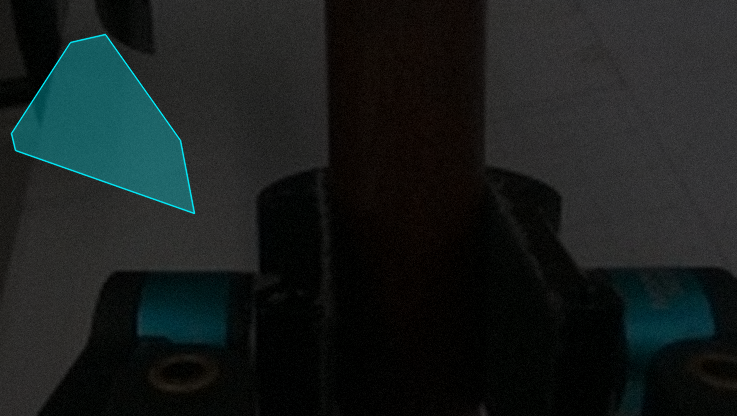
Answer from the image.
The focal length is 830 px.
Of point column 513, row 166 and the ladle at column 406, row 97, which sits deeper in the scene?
point column 513, row 166
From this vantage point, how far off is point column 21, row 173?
The camera is 1329 mm from point column 21, row 173.
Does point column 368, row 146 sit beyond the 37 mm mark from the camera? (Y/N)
Y.
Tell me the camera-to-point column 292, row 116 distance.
Around 349 mm.
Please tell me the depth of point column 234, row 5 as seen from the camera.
Somewhere near 415 mm.
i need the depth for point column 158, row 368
69 mm or so.
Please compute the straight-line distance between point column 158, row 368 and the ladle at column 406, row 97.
~39 mm
